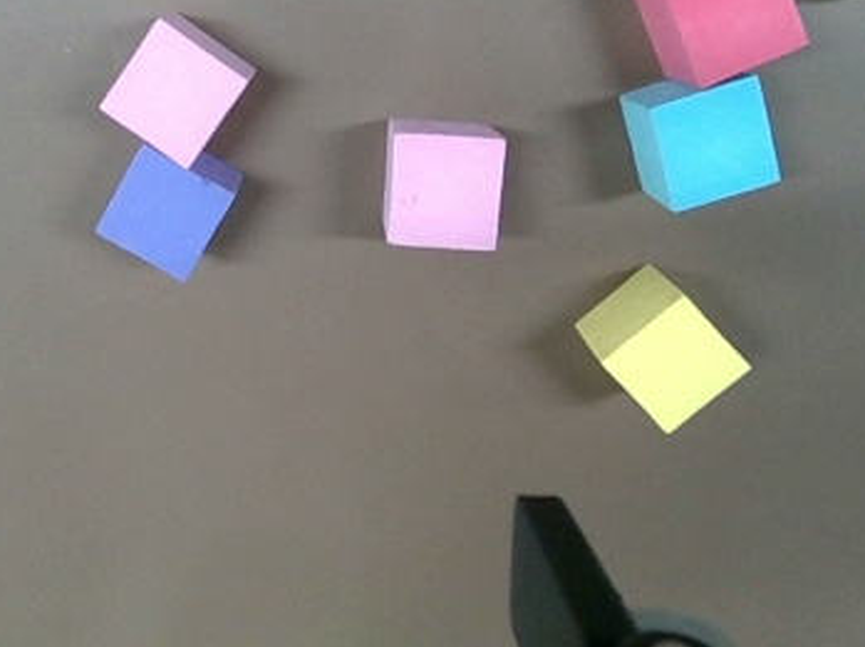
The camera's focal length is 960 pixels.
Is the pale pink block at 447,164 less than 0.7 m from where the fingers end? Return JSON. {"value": true}
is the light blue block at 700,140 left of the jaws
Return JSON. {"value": false}
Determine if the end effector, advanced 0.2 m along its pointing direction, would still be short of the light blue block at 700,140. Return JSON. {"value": true}
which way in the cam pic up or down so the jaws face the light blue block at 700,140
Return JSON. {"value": "up"}
